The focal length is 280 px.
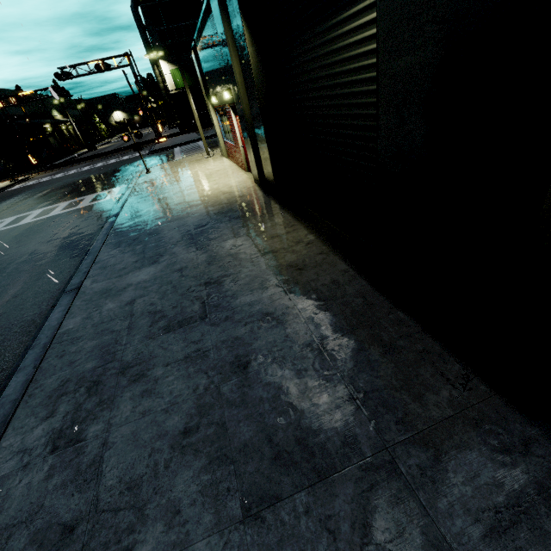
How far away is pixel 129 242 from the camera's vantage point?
7492 mm

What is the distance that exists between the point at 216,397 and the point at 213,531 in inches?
44.1

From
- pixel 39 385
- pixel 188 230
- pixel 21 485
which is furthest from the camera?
pixel 188 230

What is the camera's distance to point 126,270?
6.07 m

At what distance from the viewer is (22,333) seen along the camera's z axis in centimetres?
533

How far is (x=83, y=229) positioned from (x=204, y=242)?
6.95m

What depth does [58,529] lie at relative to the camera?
89.5 inches

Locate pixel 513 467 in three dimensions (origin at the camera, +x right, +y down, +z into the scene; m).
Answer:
(1.74, 1.40, 2.01)

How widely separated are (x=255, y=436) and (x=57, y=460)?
6.74 ft

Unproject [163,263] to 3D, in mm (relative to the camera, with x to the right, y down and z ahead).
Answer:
(-2436, -252, 5973)

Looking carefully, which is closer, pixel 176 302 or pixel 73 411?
pixel 73 411

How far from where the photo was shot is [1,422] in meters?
3.29

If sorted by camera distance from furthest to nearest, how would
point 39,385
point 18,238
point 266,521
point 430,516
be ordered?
point 18,238
point 39,385
point 266,521
point 430,516

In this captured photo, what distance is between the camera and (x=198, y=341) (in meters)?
3.77

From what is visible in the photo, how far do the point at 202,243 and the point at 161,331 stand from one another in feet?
9.31

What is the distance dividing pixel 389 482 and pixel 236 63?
9.11m

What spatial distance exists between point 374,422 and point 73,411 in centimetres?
334

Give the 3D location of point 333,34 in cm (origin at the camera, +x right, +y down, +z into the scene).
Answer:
(81, -339, 386)

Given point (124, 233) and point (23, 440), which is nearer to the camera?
point (23, 440)

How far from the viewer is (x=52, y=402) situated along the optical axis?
3408 millimetres

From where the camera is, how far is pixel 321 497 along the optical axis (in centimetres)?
210

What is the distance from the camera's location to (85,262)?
6902 millimetres
